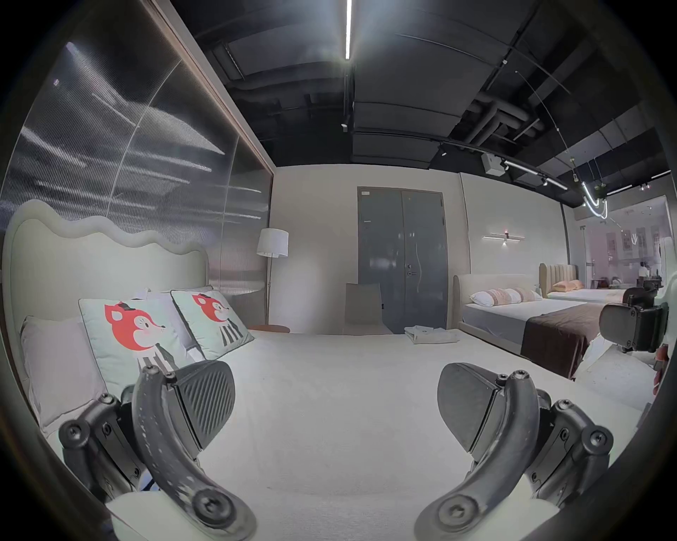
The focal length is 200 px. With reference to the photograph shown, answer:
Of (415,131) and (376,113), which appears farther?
(415,131)

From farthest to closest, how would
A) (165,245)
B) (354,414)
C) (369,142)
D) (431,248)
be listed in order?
1. (431,248)
2. (369,142)
3. (165,245)
4. (354,414)

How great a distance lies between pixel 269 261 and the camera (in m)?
2.937

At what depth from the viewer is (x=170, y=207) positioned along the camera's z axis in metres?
1.022

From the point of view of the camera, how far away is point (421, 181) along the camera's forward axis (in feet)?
9.836

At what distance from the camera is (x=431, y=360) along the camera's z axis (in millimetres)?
833

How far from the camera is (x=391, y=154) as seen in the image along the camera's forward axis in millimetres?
2735

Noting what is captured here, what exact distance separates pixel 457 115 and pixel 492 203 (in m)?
2.054

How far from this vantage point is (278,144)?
307.9cm

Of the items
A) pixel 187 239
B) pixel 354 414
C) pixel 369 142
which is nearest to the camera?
pixel 354 414

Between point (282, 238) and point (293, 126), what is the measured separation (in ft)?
8.134

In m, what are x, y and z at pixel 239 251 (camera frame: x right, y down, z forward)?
(-1.146, -0.217, 2.127)

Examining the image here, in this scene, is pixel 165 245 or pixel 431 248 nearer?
pixel 165 245

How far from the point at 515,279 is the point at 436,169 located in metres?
2.411

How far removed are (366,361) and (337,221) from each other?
240.7cm

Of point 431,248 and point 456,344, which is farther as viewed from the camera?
point 431,248

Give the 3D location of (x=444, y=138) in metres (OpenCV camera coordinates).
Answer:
(1.439, -1.805, 2.107)

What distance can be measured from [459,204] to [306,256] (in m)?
2.730

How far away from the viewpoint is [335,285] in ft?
9.558

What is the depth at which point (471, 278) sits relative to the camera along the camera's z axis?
8.921ft

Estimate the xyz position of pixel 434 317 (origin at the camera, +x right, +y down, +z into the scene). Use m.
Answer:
(1.511, 0.761, 2.905)

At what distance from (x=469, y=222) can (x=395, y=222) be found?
1.357 metres

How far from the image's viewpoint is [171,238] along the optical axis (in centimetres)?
106.3
